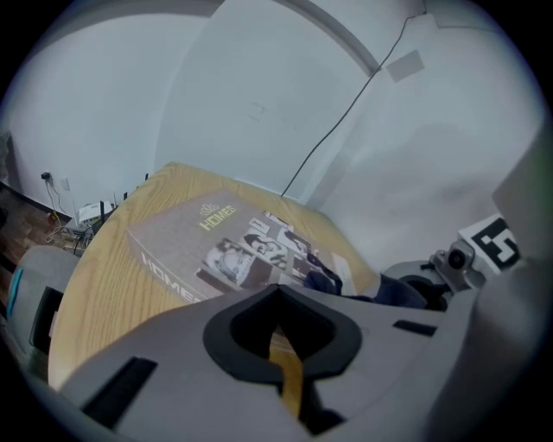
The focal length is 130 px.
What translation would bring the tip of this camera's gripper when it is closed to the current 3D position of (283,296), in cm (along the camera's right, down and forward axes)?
(-0.2, 0.7, -1.6)

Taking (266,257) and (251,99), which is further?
(251,99)

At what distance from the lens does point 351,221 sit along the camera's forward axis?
19.35 inches

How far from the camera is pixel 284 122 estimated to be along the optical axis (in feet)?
1.41

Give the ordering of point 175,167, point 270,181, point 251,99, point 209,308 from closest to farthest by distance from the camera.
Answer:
point 209,308 → point 175,167 → point 251,99 → point 270,181

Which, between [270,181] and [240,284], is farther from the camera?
[270,181]

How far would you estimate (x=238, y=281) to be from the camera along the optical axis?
0.10 meters

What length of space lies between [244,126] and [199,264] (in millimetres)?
496

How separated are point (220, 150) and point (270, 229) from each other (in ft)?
1.39

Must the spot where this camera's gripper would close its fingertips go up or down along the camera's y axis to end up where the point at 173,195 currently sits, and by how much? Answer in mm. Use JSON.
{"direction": "up", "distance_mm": 97}

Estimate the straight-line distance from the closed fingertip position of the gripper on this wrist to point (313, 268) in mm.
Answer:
72

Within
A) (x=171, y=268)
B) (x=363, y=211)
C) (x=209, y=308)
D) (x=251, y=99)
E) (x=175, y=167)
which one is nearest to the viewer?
(x=209, y=308)

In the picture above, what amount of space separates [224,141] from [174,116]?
212 millimetres

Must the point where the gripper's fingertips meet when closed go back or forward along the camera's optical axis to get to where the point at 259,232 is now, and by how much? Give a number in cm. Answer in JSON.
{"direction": "forward", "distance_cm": 6.3}

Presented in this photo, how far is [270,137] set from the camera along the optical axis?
456 mm

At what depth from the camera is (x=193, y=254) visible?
101 millimetres

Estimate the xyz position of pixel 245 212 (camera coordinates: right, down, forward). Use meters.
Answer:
(-0.046, -0.011, 0.193)

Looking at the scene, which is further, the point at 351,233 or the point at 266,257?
the point at 351,233

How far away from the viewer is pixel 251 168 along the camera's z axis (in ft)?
1.69

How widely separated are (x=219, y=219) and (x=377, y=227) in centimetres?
49.3

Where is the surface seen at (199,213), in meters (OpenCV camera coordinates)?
(-0.092, -0.008, 0.142)

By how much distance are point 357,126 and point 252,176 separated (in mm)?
518

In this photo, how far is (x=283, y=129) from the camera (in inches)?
17.67

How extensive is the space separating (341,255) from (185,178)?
17.42 inches

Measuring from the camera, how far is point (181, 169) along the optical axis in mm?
275

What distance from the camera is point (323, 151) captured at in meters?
0.53

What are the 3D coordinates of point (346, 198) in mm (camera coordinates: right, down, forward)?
(308, -97, 527)
